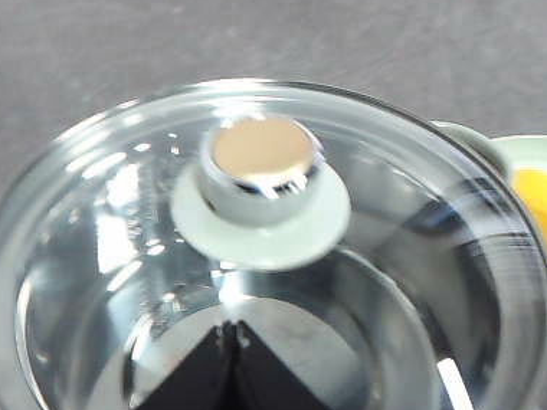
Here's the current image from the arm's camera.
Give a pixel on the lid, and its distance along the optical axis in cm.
(451, 239), 31.8 cm
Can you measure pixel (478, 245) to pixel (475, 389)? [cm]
7.3 cm
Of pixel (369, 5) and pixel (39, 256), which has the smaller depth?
Pixel (39, 256)
